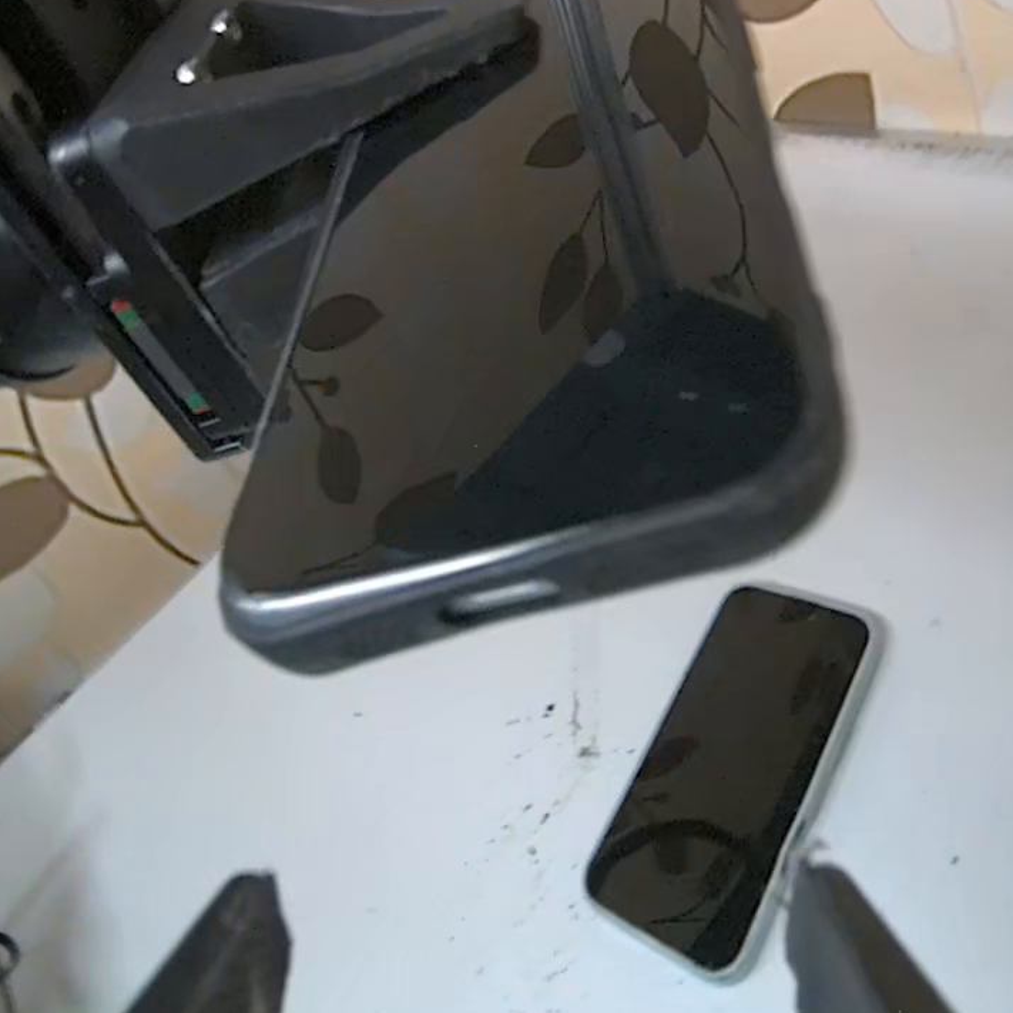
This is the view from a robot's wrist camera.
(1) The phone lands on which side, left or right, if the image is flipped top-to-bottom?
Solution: Right.
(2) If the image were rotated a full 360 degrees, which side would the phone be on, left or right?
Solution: Right.
